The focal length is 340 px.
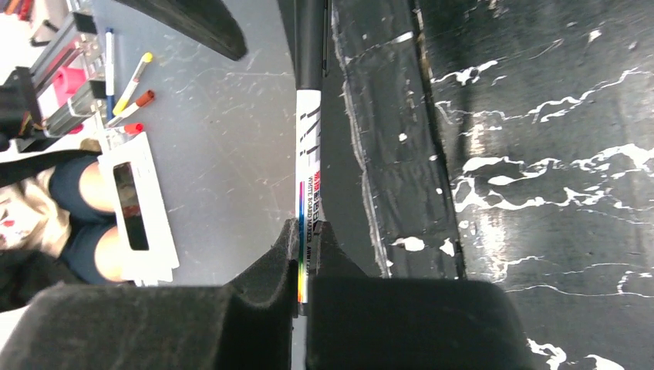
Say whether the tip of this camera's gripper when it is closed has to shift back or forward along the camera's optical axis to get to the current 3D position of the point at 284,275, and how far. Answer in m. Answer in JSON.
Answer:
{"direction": "back", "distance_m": 0.065}

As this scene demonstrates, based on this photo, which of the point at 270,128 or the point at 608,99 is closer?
the point at 608,99

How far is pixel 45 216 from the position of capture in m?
0.698

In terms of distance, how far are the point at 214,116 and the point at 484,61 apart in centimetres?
30.2

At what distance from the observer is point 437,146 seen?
0.845 ft

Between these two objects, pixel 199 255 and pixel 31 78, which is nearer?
pixel 199 255

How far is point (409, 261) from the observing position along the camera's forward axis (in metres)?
0.288

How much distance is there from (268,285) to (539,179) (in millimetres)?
214

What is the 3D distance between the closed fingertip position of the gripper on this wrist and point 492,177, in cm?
15.5

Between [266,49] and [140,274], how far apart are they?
45.9 centimetres

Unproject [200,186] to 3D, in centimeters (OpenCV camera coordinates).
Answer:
(-16.8, -0.3, 44.4)

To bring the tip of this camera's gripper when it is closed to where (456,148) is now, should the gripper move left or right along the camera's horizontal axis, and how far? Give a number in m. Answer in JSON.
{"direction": "right", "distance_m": 0.104}

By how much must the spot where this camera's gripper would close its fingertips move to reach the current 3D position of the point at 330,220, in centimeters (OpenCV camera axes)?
(1.1, 1.3, 17.7)

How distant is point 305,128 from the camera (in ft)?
0.446

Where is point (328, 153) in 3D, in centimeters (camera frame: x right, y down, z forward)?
(0.1, -3.2, 31.4)

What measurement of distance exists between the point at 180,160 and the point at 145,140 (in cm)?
9.3

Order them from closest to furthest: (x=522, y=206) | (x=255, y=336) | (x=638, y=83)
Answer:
(x=255, y=336), (x=638, y=83), (x=522, y=206)

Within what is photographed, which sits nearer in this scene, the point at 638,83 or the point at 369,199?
the point at 638,83

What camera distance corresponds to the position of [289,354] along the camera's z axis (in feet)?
0.213

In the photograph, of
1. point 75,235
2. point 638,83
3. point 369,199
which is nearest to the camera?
point 638,83

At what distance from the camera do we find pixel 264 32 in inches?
13.15

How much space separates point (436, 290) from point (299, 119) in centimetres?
11.2

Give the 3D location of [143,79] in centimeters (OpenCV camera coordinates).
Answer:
(-26.9, -15.8, 48.3)

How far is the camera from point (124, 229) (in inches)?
22.98

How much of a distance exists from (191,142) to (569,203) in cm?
41.0

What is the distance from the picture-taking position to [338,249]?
105 mm

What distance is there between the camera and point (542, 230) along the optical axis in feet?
0.738
